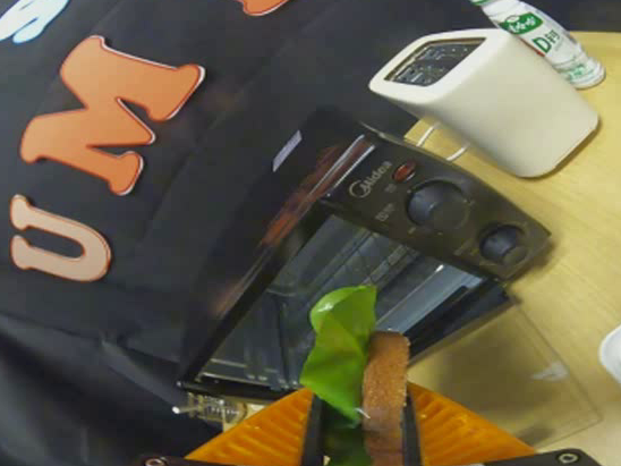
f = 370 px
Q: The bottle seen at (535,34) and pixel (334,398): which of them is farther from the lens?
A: The bottle seen at (535,34)
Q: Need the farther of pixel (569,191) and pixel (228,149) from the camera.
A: Pixel (228,149)
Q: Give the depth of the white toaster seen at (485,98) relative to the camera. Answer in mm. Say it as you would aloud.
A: Two hundred seventy millimetres
